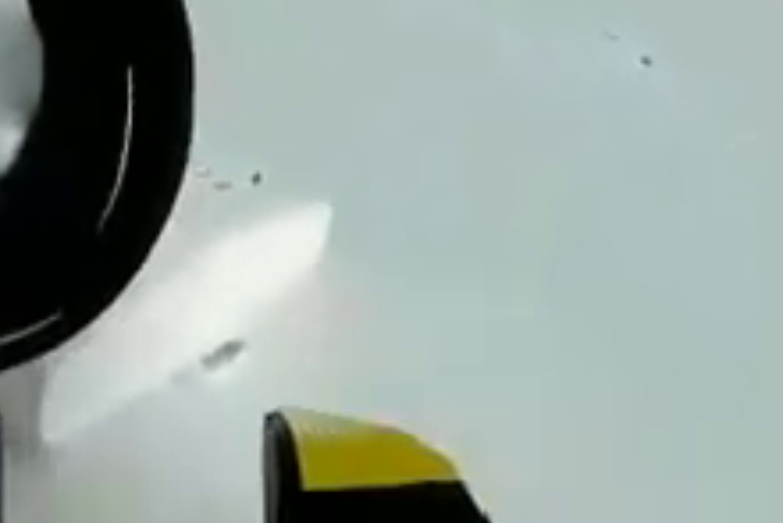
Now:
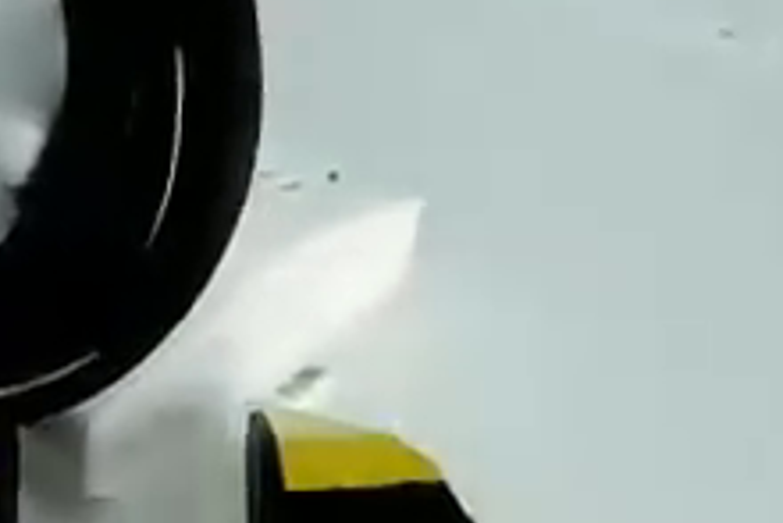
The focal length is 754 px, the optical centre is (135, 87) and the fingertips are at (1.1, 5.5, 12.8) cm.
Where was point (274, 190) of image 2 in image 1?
[205, 187]
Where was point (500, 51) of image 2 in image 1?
[425, 69]
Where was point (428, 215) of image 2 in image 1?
[339, 217]
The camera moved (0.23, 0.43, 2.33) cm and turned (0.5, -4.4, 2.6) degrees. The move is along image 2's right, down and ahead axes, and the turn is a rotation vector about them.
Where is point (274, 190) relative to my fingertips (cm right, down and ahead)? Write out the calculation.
Same point in image 1: (205, 187)
Lens distortion: small
With the camera's turn undone = (205, 187) rotated by (-0.5, 4.4, -2.6) degrees = (269, 190)
Parallax in x = 269 - 274 = -5 px, too small to triangulate
Depth ≈ 14.3 cm
Right of the camera = (x - centre x) × depth / focal length = (274 - 135) × 14.3 / 754 = 2.6 cm
Down from the camera = (y - centre y) × depth / focal length = (190 - 87) × 14.3 / 754 = 2.0 cm
Offset = (right, down, depth) - fingertips = (2.6, 2.0, 14.3) - (1.1, 5.5, 12.8) = (1.5, -3.5, 1.5) cm
Is that point where the fingertips would close? no
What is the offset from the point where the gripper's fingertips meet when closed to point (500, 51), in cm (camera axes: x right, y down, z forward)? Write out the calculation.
Same point in image 1: (425, 69)
Lens distortion: too large to triangulate
Depth ≈ 29.7 cm
Right of the camera ≈ 15.7 cm
Down from the camera ≈ -1.6 cm
Offset = (right, down, depth) - fingertips = (15.7, -1.6, 29.7) - (1.1, 5.5, 12.8) = (14.6, -7.1, 16.9) cm
Is that point where the fingertips would close? no
